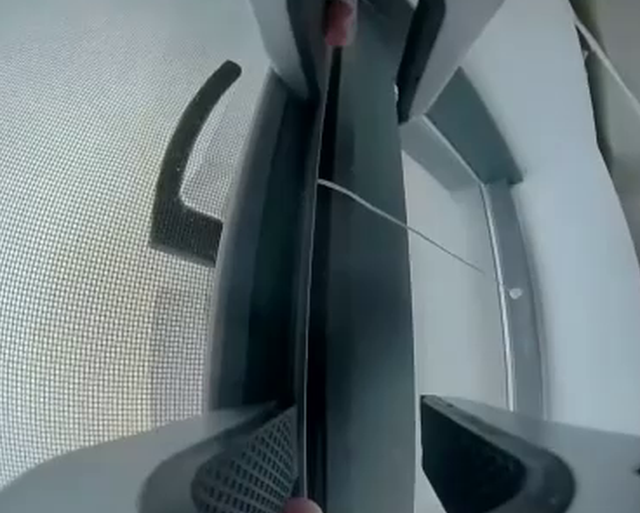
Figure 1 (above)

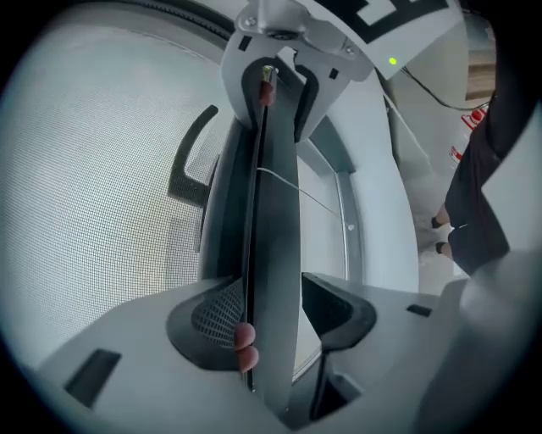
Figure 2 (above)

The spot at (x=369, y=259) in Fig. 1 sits 119 mm from the camera.
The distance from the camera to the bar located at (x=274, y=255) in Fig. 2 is 110 mm.
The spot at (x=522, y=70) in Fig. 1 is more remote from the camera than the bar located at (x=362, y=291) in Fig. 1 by 257 mm.
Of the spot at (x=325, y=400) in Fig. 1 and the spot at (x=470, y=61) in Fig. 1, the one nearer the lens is the spot at (x=325, y=400) in Fig. 1.
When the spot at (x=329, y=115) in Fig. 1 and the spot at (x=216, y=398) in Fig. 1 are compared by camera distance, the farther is the spot at (x=329, y=115) in Fig. 1.
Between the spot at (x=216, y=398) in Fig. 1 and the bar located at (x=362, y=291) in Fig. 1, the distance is 72 mm.
